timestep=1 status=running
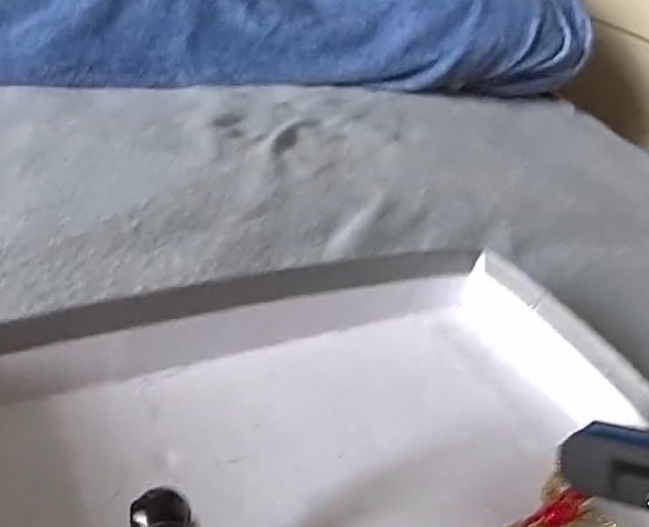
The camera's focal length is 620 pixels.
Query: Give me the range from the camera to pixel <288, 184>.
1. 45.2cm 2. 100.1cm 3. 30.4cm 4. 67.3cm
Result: 1
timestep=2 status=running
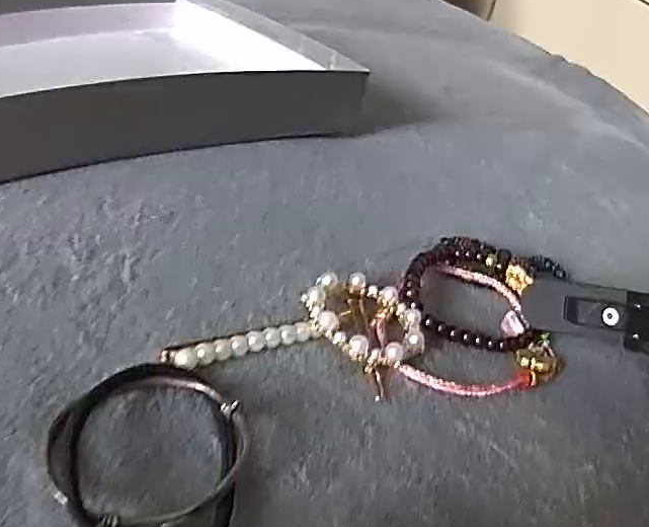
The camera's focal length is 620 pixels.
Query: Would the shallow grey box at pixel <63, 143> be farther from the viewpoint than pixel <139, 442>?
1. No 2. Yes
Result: 2
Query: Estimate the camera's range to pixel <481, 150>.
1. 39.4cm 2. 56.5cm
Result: 1
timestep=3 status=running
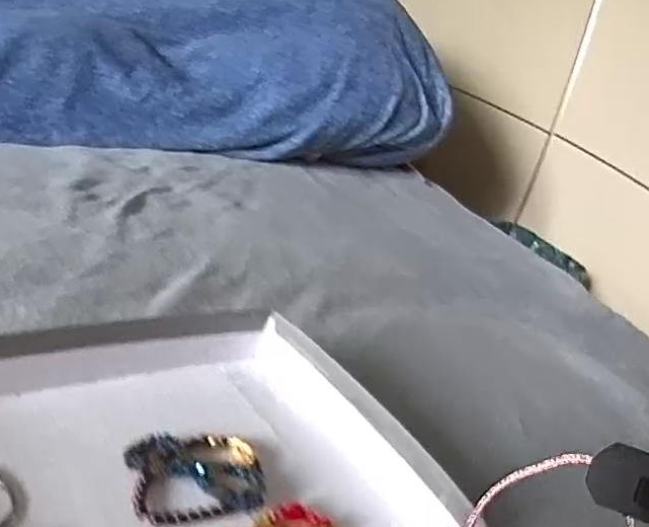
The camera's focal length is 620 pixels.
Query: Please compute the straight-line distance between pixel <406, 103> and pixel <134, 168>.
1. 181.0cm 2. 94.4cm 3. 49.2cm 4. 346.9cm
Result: 3
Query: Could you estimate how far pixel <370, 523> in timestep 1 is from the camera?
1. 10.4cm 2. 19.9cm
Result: 2
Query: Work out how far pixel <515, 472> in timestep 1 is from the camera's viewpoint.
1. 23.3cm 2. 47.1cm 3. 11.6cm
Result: 1
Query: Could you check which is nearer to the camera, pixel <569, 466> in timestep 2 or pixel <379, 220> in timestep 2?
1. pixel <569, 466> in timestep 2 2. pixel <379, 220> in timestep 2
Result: 1
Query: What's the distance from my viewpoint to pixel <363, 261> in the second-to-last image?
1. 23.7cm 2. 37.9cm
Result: 1
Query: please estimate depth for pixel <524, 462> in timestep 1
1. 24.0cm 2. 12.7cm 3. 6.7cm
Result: 1
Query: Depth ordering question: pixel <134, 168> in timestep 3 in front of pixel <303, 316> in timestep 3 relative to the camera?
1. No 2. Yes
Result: 1
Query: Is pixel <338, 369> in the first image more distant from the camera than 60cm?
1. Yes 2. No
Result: 2
